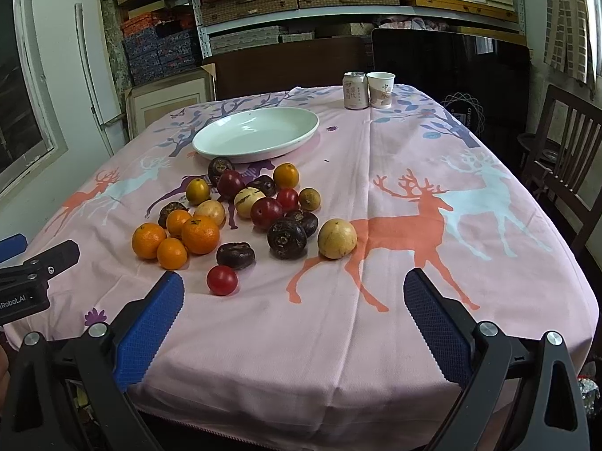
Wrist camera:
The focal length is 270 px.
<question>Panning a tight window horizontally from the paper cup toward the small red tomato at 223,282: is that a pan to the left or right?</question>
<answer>left</answer>
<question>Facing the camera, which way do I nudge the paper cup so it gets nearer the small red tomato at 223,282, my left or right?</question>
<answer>right</answer>
